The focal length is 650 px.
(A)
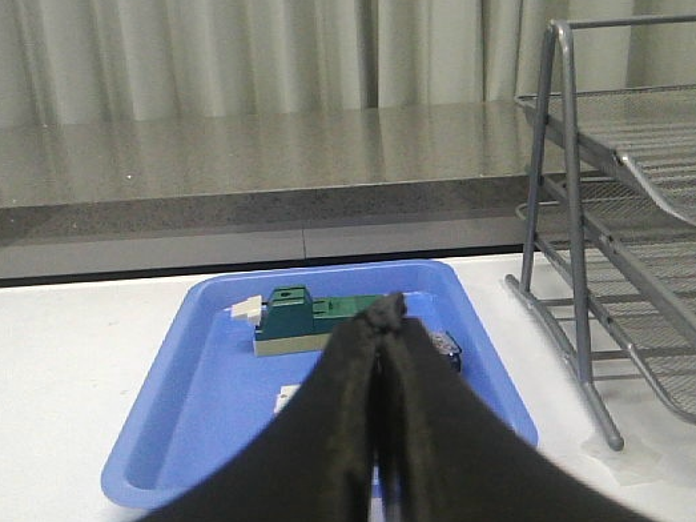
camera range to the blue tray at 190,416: 49.1 centimetres.
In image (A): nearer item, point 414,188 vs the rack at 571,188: The rack at 571,188.
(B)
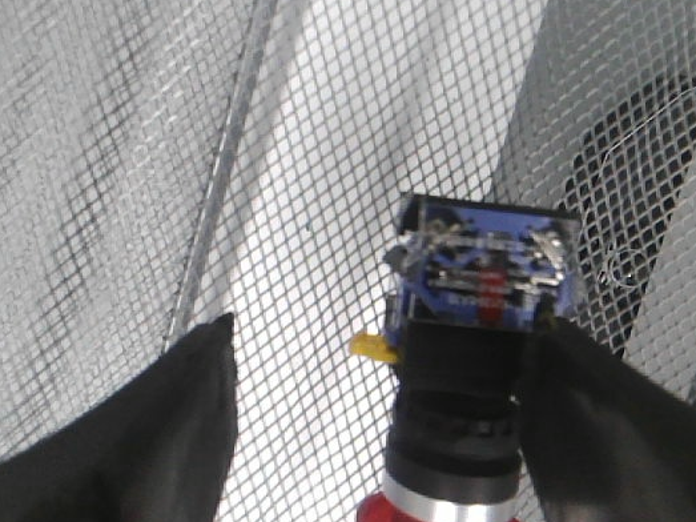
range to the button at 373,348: 15.7 centimetres.
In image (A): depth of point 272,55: 122.2 centimetres.
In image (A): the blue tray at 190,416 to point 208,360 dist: 7.8 centimetres.
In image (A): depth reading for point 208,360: 56.3 centimetres.
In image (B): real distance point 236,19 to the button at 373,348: 14.3 centimetres.
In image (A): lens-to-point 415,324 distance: 11.5 centimetres.
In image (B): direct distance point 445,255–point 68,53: 17.4 centimetres.
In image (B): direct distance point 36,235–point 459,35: 17.3 centimetres.
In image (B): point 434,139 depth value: 24.2 centimetres.
